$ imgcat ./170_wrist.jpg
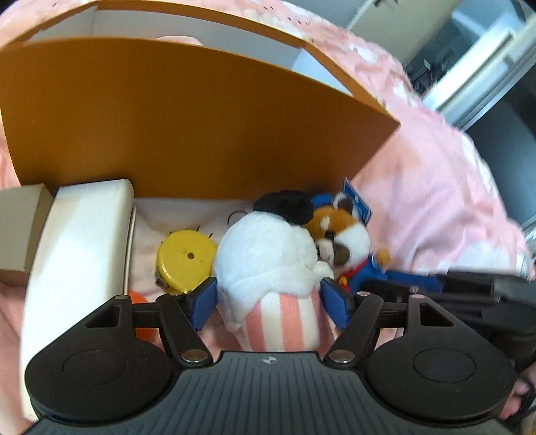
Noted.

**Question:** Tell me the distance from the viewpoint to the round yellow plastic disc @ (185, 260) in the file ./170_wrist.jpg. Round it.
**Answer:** 6 inches.

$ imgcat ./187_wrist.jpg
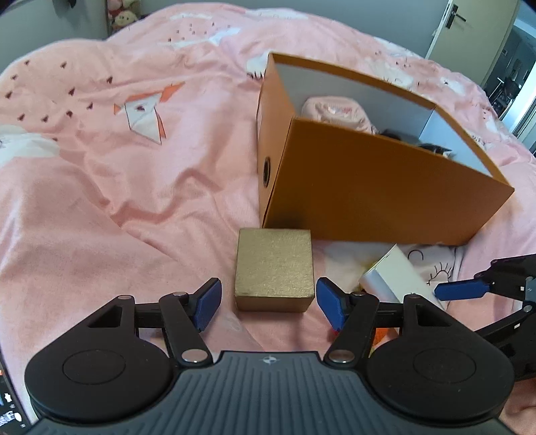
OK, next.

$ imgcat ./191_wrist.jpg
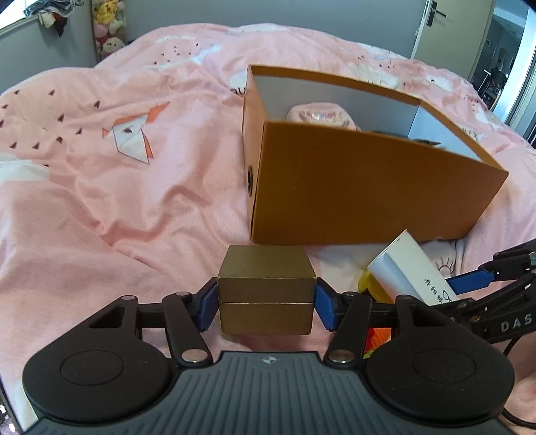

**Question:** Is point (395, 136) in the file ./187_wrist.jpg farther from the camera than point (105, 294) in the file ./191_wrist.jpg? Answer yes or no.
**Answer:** Yes.

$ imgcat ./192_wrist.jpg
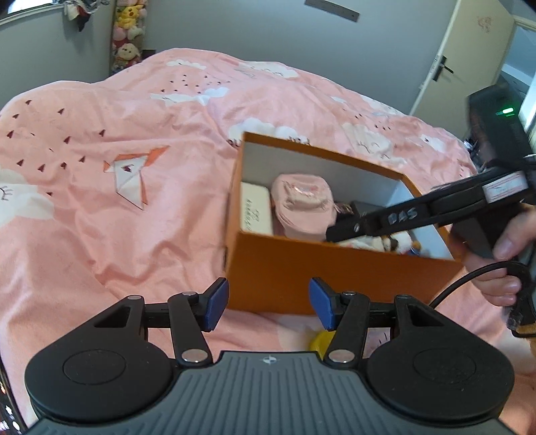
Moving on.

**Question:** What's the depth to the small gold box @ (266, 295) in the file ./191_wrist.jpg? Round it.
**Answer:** 5 inches.

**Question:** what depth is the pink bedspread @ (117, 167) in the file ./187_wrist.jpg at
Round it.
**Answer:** 9 inches.

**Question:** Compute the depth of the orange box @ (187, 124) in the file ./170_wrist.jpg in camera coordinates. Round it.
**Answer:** 5 inches.

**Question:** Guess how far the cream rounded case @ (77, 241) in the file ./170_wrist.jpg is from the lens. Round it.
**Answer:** 4 inches.

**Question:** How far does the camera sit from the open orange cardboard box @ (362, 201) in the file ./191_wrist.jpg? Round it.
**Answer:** 8 inches.

